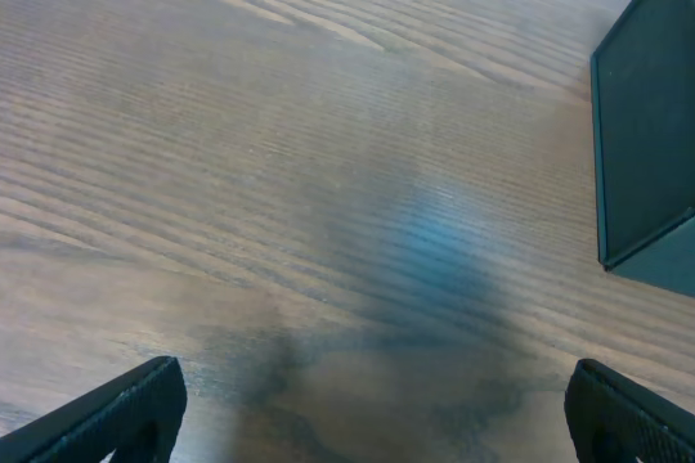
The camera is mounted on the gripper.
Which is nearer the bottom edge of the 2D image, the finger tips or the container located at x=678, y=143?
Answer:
the finger tips
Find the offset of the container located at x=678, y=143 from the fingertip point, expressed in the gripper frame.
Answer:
right by 14.0 cm, up by 2.6 cm and forward by 11.7 cm
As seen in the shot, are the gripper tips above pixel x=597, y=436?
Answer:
yes
